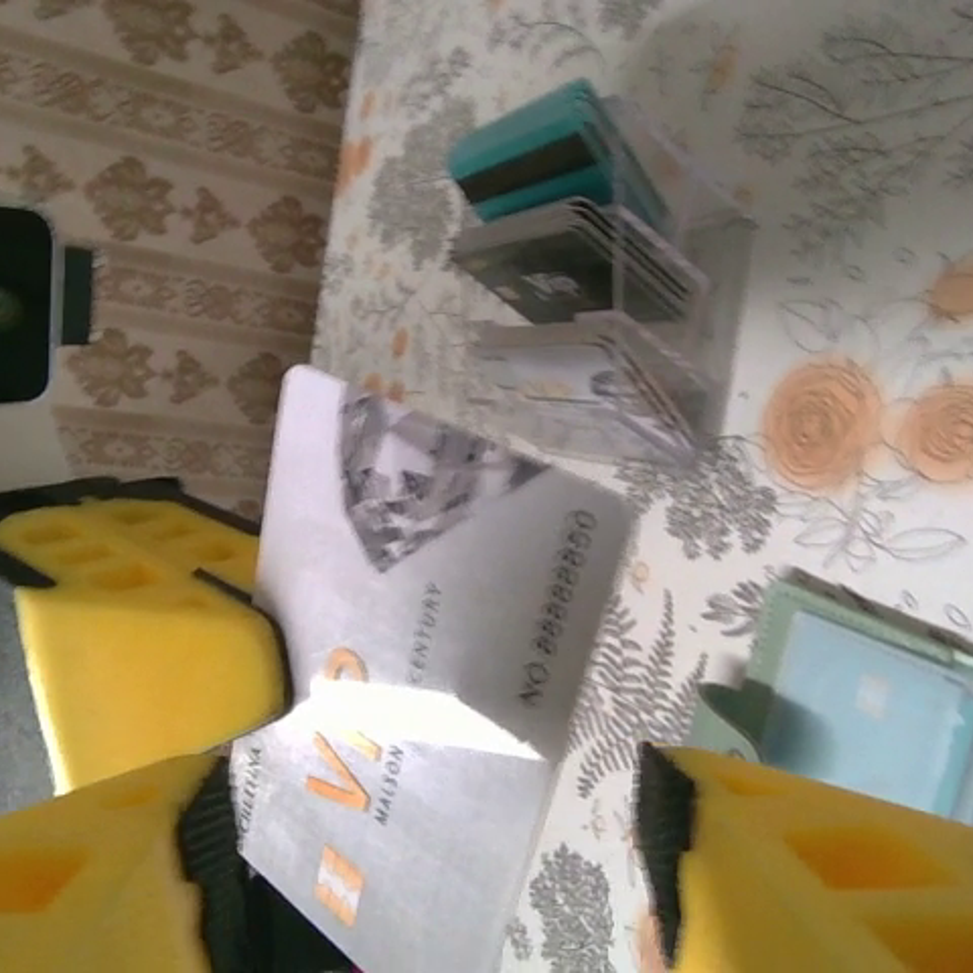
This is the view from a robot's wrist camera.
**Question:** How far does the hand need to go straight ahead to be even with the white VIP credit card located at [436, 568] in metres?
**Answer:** 0.014 m

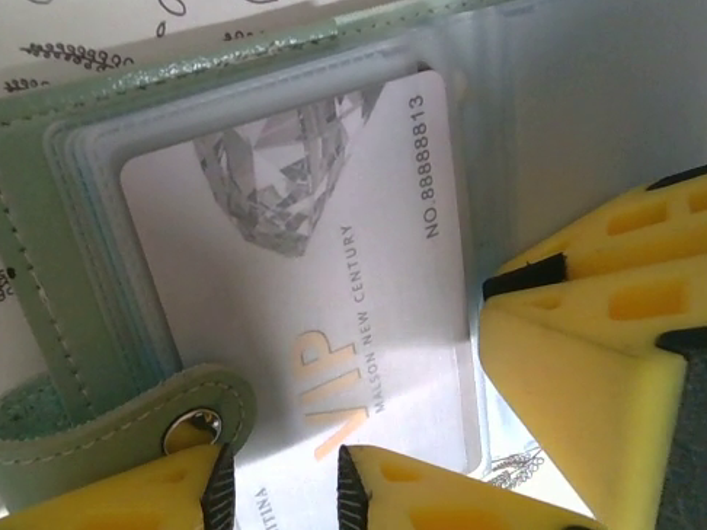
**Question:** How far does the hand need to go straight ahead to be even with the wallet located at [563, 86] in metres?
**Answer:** 0.041 m

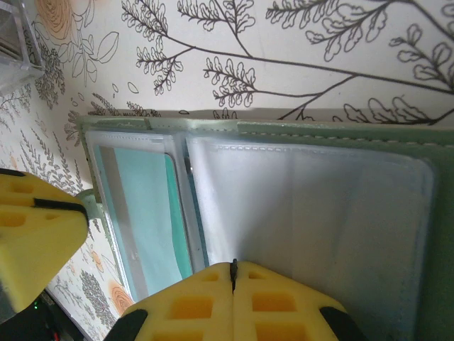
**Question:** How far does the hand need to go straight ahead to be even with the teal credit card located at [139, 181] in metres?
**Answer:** 0.029 m

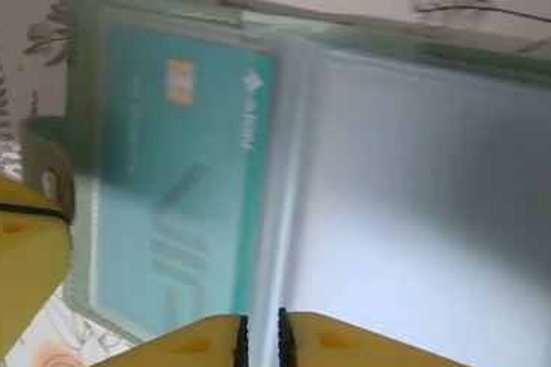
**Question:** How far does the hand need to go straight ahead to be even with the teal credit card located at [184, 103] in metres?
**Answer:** 0.066 m

